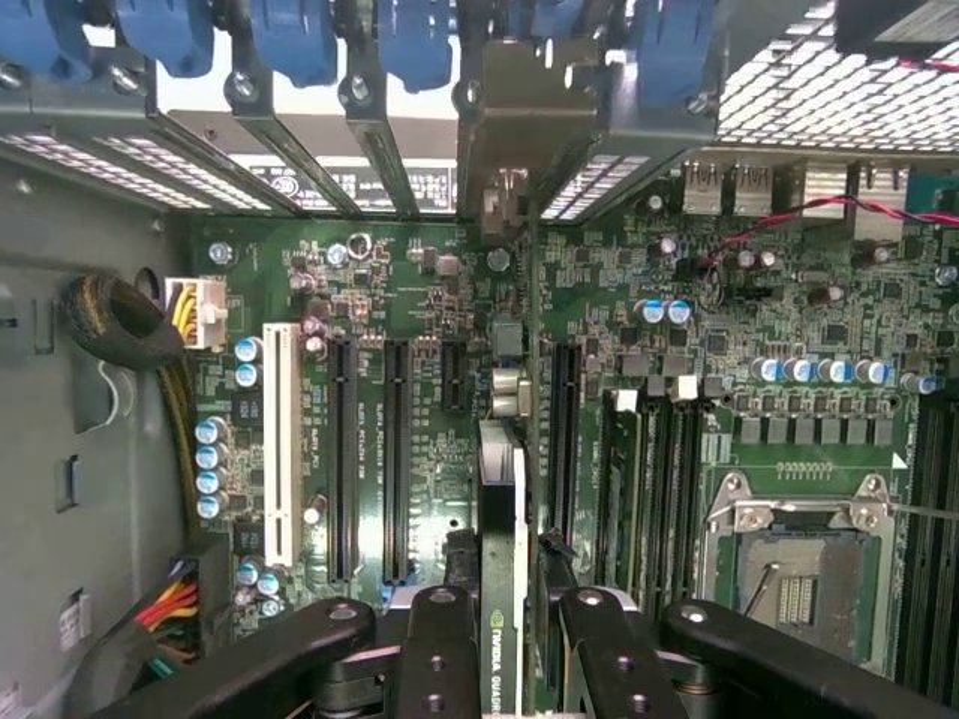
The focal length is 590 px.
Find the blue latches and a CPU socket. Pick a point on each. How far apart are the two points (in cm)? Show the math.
Blue latches: at (414, 36), depth ~ 9.3 cm
CPU socket: at (794, 577), depth ~ 22.9 cm
Offset across the image ~ 19.0 cm
Depth offset = 22.9 - 9.3 = 13.6 cm
Straight-line distance = sqrt(offset across the image**2 + depth offset**2) = sqrt(19.0**2 + 13.6**2) = 23.4 cm
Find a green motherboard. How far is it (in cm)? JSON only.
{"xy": [436, 298], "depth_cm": 21.7}
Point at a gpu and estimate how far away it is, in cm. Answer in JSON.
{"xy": [502, 525], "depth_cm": 12.8}
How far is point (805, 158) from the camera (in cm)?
18.4
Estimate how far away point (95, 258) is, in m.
0.167
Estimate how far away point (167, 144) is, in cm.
12.2
